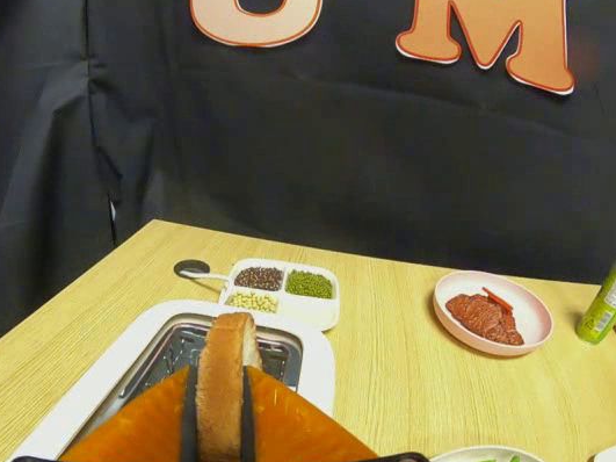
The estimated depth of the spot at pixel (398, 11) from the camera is 580 mm.
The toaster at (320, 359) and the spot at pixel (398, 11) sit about 683 mm from each other.
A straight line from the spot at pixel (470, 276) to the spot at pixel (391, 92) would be 401 mm long.
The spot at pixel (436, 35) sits 586 mm from the camera.
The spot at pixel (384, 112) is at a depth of 686 mm.
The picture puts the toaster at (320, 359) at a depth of 193 mm.
